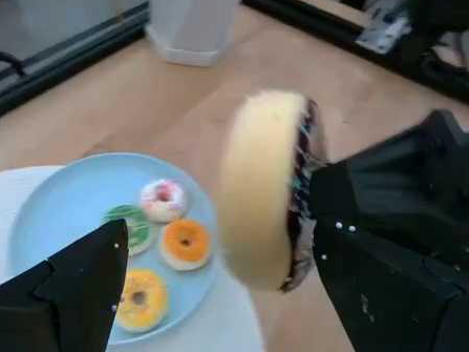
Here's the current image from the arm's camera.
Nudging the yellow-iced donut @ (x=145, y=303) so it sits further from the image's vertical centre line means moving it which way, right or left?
left

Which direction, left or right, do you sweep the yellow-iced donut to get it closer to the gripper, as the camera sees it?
right

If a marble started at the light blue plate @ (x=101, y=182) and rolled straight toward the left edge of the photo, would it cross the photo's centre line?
no

